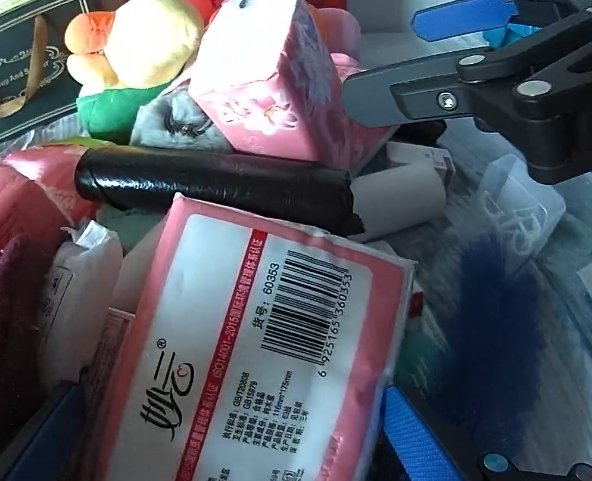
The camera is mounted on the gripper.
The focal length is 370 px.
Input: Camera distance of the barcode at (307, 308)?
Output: 4.0in.
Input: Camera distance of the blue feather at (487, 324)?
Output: 8.7in.
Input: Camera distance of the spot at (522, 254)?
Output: 8.7in.
